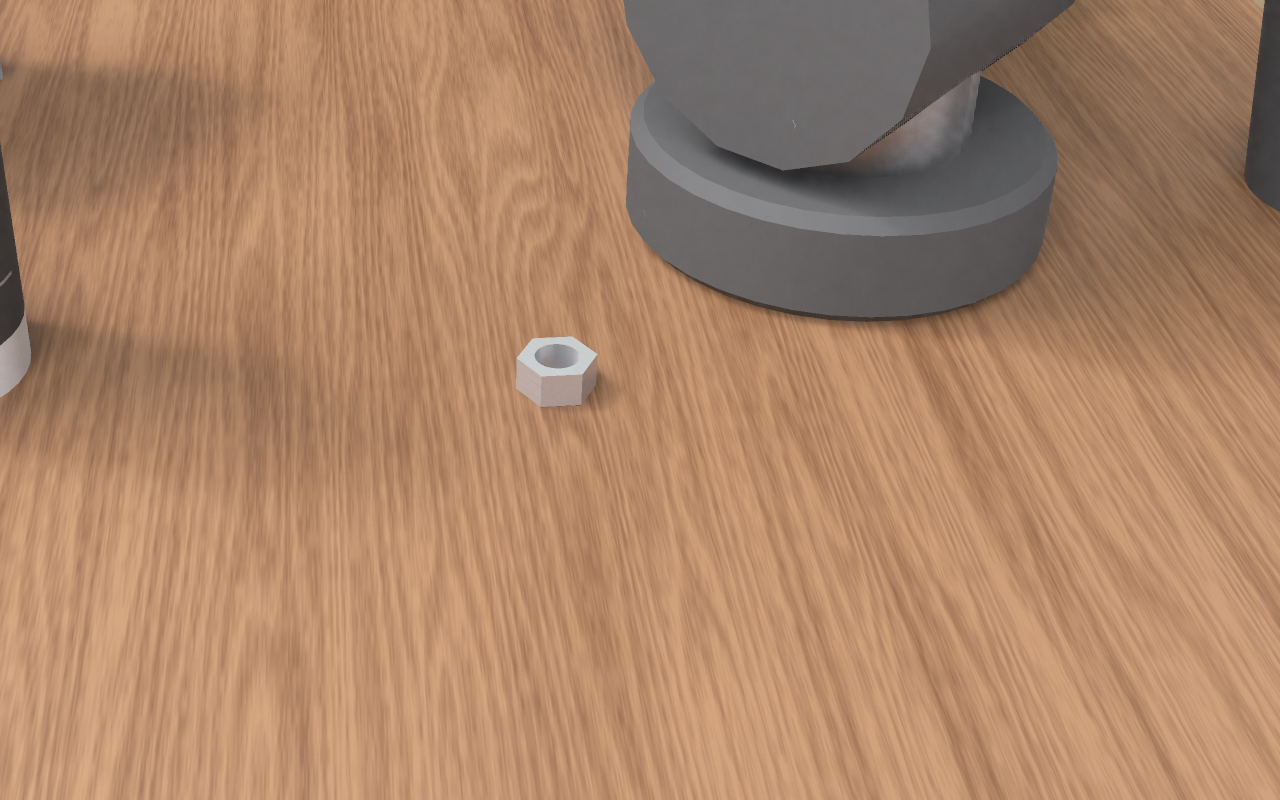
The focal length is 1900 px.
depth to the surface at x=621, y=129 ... 658mm.
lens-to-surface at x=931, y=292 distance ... 554mm.
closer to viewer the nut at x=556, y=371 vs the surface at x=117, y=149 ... The nut at x=556, y=371.
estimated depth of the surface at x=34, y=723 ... 404mm.
